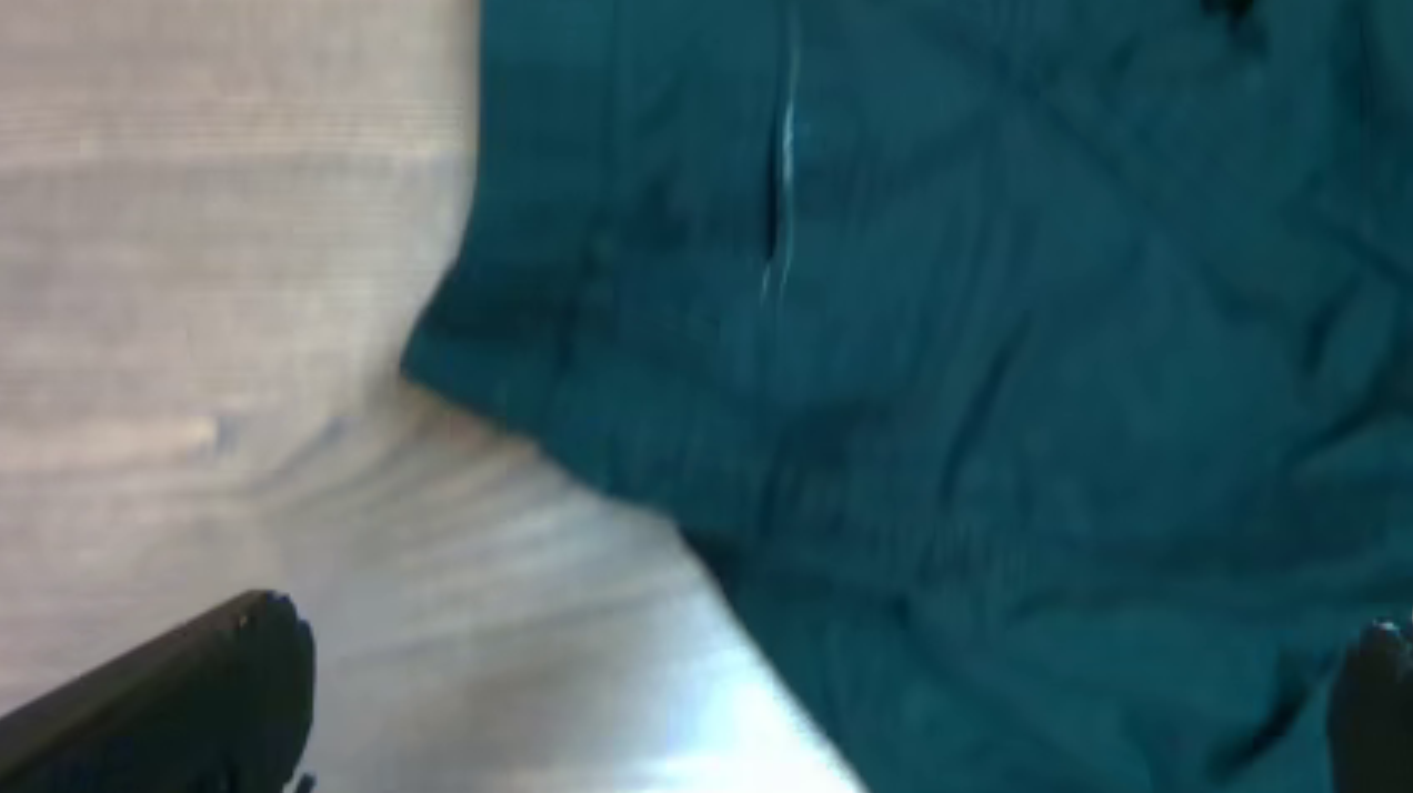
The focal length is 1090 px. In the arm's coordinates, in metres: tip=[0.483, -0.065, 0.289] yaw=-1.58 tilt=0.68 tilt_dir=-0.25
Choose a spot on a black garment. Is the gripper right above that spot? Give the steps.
Black garment: at (1111, 301)
Spot straight below the gripper: (664, 529)
Offset right in the image ≈ 0.154 m
Offset up in the image ≈ 0.082 m
Image right, in the arm's axes = (cos(yaw), sin(yaw)) = (cos(-1.58), sin(-1.58)) = (-0.009, -1.000)
Image up, in the arm's axes = (-sin(yaw), cos(yaw)) = (1.000, -0.009)
Move = offset right × image right + offset up × image up = 0.154 × (-0.009, -1.000) + 0.082 × (1.000, -0.009) = (0.081, -0.155) m
New position = tip + move = (0.483, -0.065) + (0.081, -0.155) = (0.564, -0.220) m
Length of the move = √(0.081² + (-0.155)²) = 0.175 m
Lined up (within 0.02 m)? 0.175 ≥ 0.02, so no
